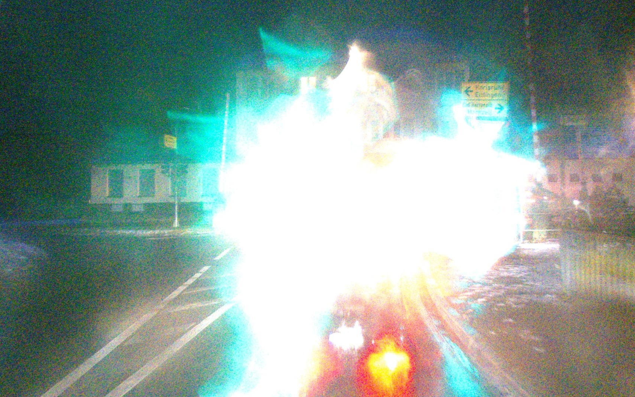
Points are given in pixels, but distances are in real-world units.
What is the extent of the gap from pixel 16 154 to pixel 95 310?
52.8 meters

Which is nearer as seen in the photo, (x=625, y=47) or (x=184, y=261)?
(x=625, y=47)

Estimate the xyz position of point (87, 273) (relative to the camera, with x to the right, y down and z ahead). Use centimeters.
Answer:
(-466, 144, 1231)

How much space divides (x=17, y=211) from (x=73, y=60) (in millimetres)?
22876

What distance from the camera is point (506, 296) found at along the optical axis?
8305 millimetres

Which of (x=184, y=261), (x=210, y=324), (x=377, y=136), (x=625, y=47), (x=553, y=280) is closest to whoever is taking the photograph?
(x=210, y=324)

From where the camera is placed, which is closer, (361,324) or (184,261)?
(361,324)

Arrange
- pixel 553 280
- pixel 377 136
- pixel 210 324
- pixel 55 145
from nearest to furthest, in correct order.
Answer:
pixel 210 324 → pixel 553 280 → pixel 377 136 → pixel 55 145

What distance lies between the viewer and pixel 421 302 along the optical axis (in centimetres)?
862

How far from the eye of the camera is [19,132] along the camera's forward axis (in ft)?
184

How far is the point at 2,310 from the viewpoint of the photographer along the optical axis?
838cm

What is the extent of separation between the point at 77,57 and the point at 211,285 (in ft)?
212

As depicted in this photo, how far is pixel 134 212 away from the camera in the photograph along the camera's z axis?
41208mm

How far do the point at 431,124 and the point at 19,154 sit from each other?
37658 mm

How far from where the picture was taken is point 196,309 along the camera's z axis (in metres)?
8.10

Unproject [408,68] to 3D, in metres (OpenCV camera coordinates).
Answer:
(6.24, -8.45, 40.80)

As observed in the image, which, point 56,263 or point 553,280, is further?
point 56,263

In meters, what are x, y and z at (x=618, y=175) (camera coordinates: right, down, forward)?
(4.19, -0.31, 8.26)

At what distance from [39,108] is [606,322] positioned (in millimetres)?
60831

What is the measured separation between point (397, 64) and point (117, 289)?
33.6 m

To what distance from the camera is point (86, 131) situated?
58.6 metres

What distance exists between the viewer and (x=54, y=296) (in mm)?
9714

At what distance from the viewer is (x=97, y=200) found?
140 ft
